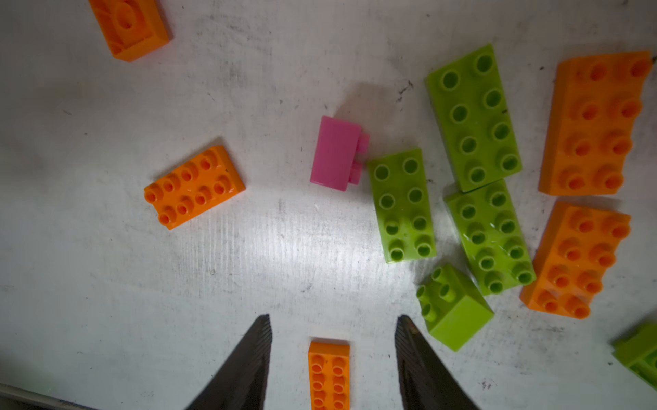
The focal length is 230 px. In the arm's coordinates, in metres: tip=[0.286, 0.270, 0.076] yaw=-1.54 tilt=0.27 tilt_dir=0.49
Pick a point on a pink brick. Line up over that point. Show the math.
Pink brick: at (337, 153)
Where the gripper would land: (347, 254)
Gap right in the picture: about -0.004 m
Gap up in the picture: about 0.067 m
Picture right, in the arm's axes = (cos(yaw), sin(yaw)) = (cos(-1.54), sin(-1.54)) = (0.031, -1.000)
Picture up, in the arm's axes = (-sin(yaw), cos(yaw)) = (1.000, 0.031)
Move = gap right * picture right + gap up * picture up = -0.004 * (0.031, -1.000) + 0.067 * (1.000, 0.031) = (0.067, 0.006) m
Goal = tip + move = (0.286, 0.270) + (0.067, 0.006) = (0.353, 0.276) m
Length of the move = sqrt(0.067^2 + 0.006^2) = 0.067 m
Lined up before the move (within 0.02 m)? 0.067 >= 0.02, so no
